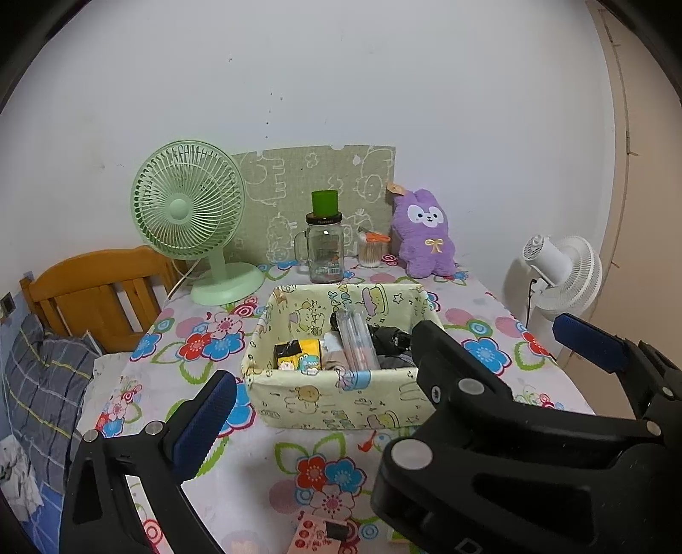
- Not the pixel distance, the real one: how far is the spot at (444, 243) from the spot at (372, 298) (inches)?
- Approximately 12.2 in.
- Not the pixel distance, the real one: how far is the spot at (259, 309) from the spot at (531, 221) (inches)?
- Approximately 34.4 in.
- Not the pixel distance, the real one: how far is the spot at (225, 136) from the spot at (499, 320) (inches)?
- Approximately 27.6 in.
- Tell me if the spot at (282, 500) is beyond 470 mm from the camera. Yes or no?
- No.
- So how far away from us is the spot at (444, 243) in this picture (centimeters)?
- 55.2 cm, roughly.
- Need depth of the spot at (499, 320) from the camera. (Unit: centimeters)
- 42.3 cm or so.
